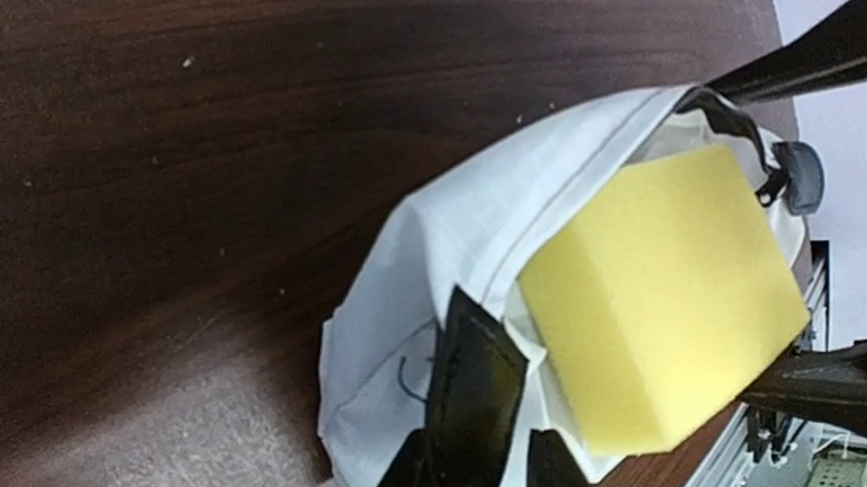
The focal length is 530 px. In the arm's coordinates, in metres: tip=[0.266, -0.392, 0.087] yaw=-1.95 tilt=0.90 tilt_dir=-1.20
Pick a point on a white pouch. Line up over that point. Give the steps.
White pouch: pixel (471, 227)
Going straight down, the gripper lands at: (486, 453)
Gap right in the picture ~ -0.006 m
Gap up in the picture ~ 0.044 m
Picture right, in the arm's axes = (cos(yaw), sin(yaw)) = (cos(-1.95), sin(-1.95)) = (-0.370, -0.929)
Picture up, in the arm's axes = (-sin(yaw), cos(yaw)) = (0.929, -0.370)
Move = gap right * picture right + gap up * picture up = -0.006 * (-0.370, -0.929) + 0.044 * (0.929, -0.370) = (0.043, -0.011) m
Goal = tip + move = (0.266, -0.392) + (0.043, -0.011) = (0.309, -0.403) m
Length of the move = sqrt(0.043**2 + (-0.011)**2) = 0.044 m
Lined up before the move (within 0.02 m)? 0.044 >= 0.02, so no
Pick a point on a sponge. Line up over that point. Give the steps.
Sponge: pixel (663, 297)
Going straight down, the gripper lands at: (486, 453)
Gap right in the picture ~ 0.050 m
Gap up in the picture ~ 0.029 m
Picture right, in the arm's axes = (cos(yaw), sin(yaw)) = (cos(-1.95), sin(-1.95)) = (-0.370, -0.929)
Picture up, in the arm's axes = (-sin(yaw), cos(yaw)) = (0.929, -0.370)
Move = gap right * picture right + gap up * picture up = 0.050 * (-0.370, -0.929) + 0.029 * (0.929, -0.370) = (0.008, -0.057) m
Goal = tip + move = (0.266, -0.392) + (0.008, -0.057) = (0.274, -0.449) m
Length of the move = sqrt(0.008**2 + (-0.057)**2) = 0.058 m
Lined up before the move (within 0.02 m)? 0.058 >= 0.02, so no
